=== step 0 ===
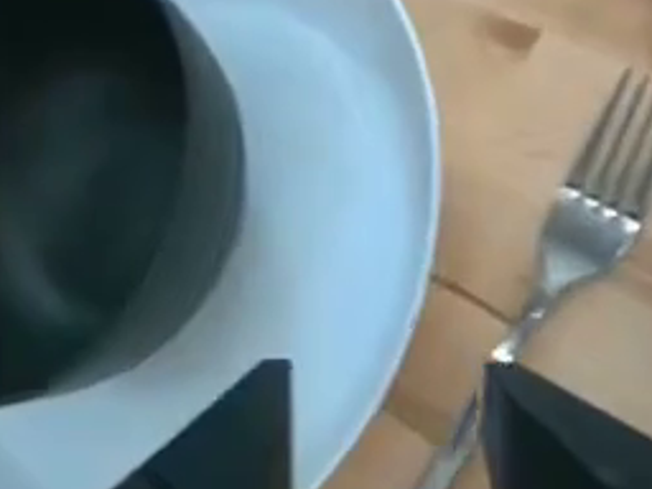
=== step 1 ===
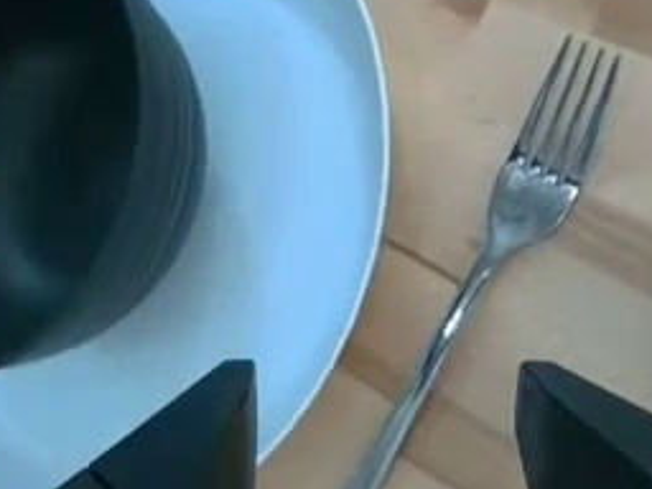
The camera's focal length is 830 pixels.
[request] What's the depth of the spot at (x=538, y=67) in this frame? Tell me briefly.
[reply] 10.5 inches.
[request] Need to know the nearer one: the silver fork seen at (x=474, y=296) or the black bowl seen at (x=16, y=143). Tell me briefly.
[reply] The silver fork is closer to the camera.
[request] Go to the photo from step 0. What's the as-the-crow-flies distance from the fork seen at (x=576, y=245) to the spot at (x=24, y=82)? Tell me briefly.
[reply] 8.2 inches or so.
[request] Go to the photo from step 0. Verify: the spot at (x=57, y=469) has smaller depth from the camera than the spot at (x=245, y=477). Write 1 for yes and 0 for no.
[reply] 0
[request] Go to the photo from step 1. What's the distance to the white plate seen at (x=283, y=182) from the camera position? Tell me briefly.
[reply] Estimated at 12.0 inches.
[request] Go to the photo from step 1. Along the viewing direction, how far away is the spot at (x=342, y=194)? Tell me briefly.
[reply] 11.4 inches or so.
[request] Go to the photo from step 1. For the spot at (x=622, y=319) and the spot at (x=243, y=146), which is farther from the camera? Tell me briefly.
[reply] Farther: the spot at (x=243, y=146)
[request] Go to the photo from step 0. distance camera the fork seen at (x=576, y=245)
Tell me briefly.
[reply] Approximately 9.8 inches.
